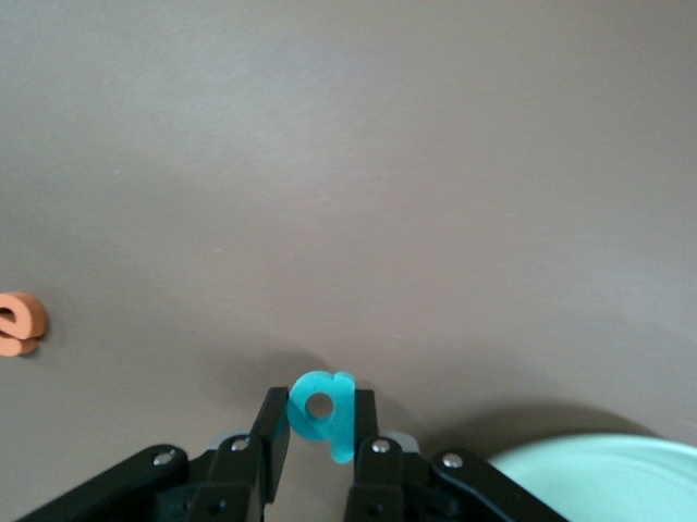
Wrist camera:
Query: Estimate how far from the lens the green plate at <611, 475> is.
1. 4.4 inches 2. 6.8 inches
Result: 2
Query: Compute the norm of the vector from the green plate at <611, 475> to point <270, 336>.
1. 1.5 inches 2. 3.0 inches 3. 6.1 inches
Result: 3
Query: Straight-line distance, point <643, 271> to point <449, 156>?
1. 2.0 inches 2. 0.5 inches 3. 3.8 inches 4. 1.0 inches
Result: 3
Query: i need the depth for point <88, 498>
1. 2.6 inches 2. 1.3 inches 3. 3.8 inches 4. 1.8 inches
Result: 3
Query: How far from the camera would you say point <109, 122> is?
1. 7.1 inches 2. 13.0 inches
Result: 1
